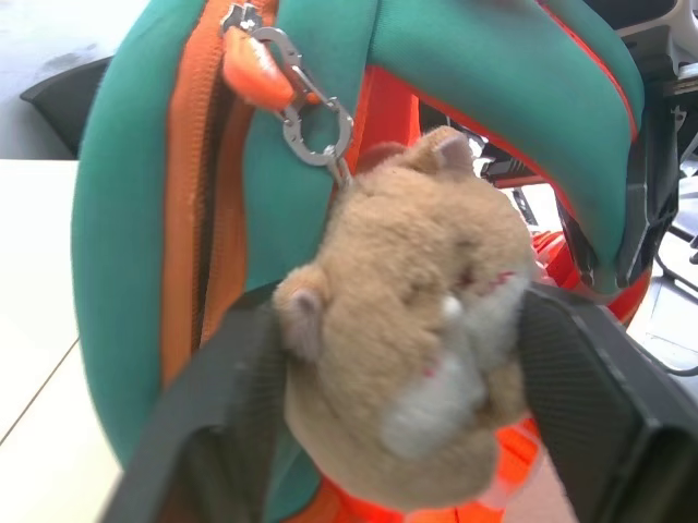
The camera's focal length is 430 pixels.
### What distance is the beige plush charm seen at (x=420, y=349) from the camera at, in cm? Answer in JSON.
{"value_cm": 8.1}

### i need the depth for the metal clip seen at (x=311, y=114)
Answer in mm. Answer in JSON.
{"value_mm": 90}

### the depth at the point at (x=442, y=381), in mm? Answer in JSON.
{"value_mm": 83}

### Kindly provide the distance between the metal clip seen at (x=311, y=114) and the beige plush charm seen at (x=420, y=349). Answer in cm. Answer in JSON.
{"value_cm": 5.3}

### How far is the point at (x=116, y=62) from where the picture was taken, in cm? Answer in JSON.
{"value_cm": 8.8}

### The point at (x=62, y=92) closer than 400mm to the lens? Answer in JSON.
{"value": false}

